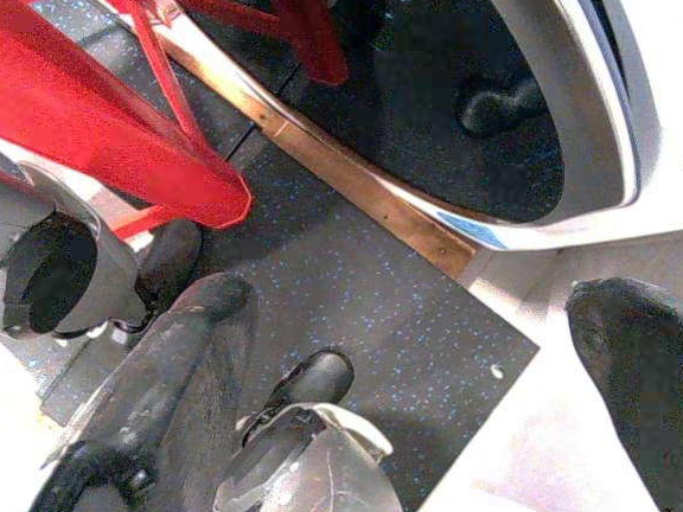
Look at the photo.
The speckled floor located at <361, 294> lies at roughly 65 cm from the camera.
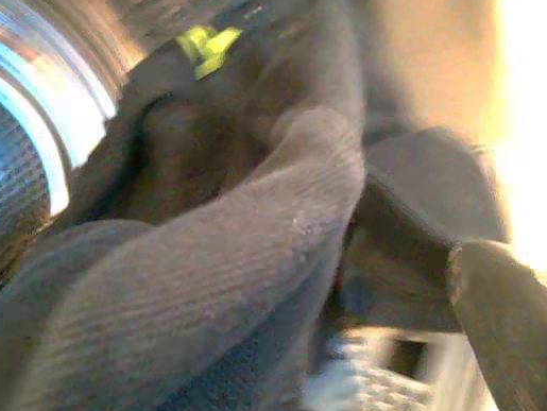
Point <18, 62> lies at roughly 51 cm from the camera.
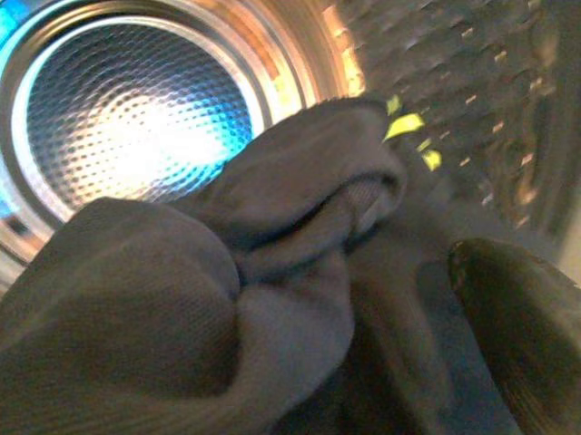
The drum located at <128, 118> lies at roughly 49 cm from the camera.
